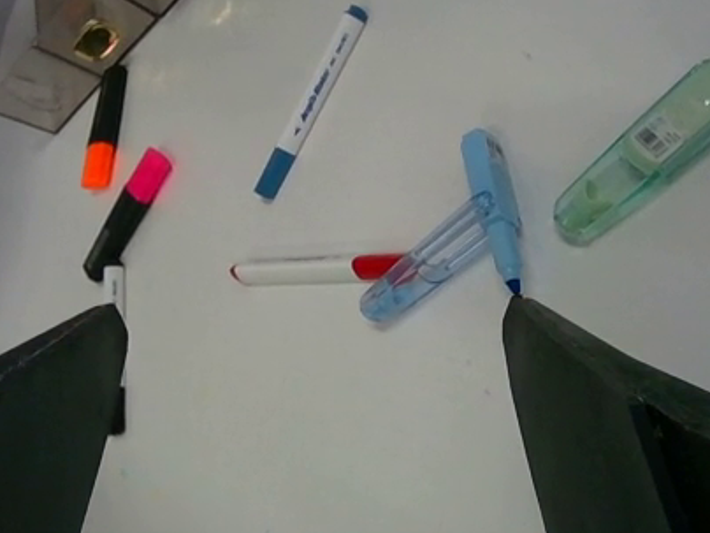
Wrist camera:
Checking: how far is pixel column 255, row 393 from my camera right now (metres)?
Approximately 0.380 metres.
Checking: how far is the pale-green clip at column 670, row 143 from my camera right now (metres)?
Approximately 0.257 metres.
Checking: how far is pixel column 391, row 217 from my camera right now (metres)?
Approximately 0.348 metres.
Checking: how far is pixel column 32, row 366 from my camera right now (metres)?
Approximately 0.105 metres.
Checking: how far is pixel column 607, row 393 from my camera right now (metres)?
Approximately 0.095 metres.
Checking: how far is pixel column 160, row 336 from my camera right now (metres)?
Approximately 0.444 metres.
